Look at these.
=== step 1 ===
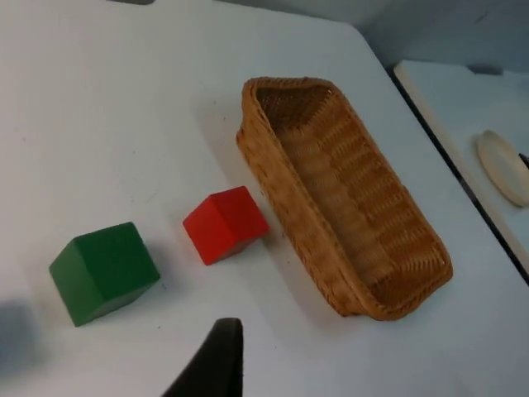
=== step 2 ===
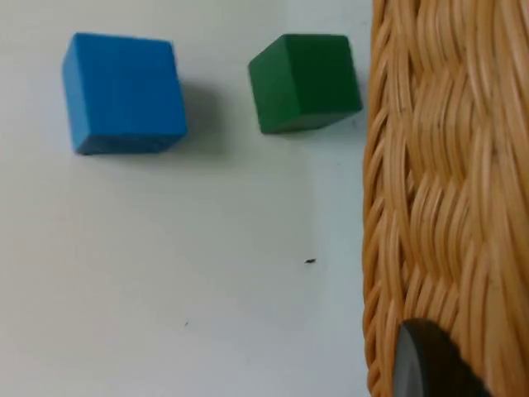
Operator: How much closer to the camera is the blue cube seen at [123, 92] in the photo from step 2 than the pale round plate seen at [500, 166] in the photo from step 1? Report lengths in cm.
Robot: 88.3
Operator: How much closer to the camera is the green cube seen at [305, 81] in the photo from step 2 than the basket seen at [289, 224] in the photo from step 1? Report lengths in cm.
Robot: 23.7
